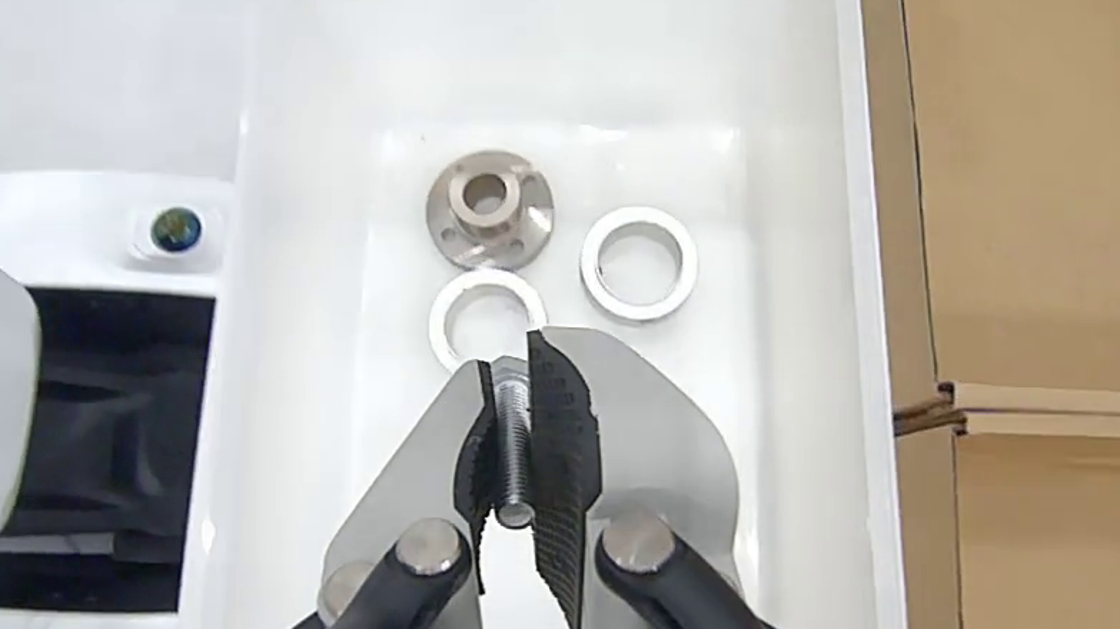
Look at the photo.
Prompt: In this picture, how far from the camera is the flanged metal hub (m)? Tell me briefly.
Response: Somewhere near 0.298 metres.

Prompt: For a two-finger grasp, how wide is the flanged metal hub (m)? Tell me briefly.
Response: Approximately 0.055 metres.

